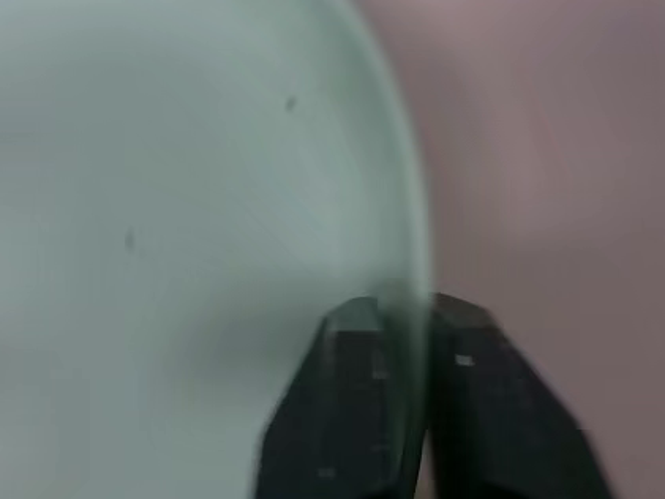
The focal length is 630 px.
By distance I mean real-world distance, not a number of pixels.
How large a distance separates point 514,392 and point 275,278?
5.1cm

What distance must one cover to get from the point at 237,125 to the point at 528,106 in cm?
5.7

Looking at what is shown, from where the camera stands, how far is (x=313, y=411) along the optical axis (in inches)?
2.84

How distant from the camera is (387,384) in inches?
2.95

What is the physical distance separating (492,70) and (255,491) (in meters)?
0.096

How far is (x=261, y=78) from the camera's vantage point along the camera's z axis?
0.398 ft

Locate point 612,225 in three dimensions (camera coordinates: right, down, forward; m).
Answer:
(0.051, -0.004, 0.115)

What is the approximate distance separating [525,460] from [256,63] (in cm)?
8.8

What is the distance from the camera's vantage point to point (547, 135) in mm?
121

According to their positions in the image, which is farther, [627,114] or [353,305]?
[627,114]

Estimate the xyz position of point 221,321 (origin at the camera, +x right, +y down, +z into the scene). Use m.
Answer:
(-0.020, 0.013, 0.113)

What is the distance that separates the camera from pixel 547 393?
0.246ft

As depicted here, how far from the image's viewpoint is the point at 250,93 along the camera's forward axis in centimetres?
12.2

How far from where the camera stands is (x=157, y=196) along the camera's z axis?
0.120 meters

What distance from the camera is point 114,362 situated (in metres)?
0.114

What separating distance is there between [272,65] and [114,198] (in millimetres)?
40

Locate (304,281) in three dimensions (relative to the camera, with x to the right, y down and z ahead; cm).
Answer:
(-0.5, 0.6, 11.1)

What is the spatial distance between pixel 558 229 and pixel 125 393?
8.5cm

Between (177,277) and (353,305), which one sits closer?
(353,305)

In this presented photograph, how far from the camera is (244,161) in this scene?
0.391ft

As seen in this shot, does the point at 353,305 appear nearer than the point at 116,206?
Yes
